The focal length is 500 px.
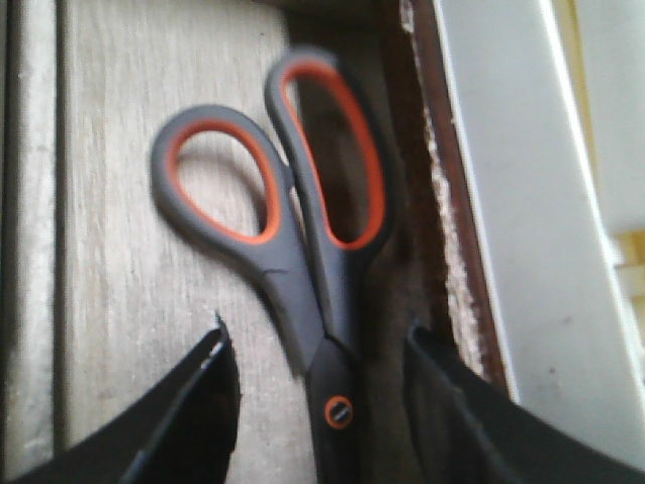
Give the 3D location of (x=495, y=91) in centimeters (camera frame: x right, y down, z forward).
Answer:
(3.7, -3.2, 10.7)

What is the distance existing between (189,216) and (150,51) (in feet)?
0.222

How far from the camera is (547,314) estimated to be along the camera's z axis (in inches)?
3.84

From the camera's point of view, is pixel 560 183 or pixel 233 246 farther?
pixel 233 246

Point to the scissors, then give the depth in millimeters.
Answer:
(303,232), 166 millimeters

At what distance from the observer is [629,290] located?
8.9 centimetres

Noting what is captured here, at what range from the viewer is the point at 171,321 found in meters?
0.157

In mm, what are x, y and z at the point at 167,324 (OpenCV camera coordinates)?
(-48, 26, 156)

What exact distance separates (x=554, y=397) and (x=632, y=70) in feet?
0.202

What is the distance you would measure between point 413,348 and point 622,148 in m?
0.053

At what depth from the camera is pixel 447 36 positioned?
0.384ft

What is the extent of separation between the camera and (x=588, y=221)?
9.1 centimetres

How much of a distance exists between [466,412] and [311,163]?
0.109 m

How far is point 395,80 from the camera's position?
131 millimetres

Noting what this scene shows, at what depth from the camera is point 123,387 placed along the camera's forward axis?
145 millimetres

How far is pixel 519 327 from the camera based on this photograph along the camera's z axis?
0.335 feet

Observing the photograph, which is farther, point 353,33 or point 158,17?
point 353,33
